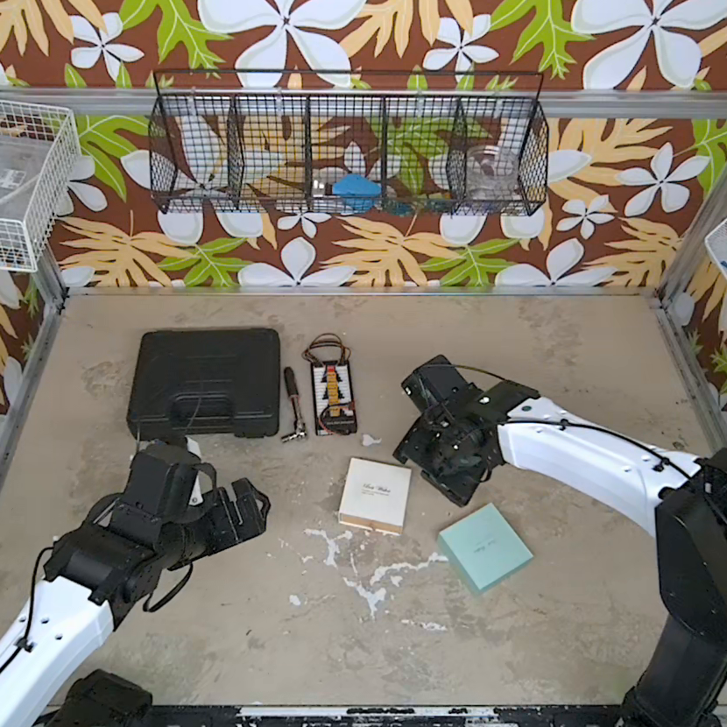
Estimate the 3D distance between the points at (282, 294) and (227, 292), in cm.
11.5
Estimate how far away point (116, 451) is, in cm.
101.8
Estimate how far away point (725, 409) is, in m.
1.115
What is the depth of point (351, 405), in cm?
105.5
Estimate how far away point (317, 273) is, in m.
1.251
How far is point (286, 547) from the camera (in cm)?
91.6
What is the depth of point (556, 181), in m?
1.087
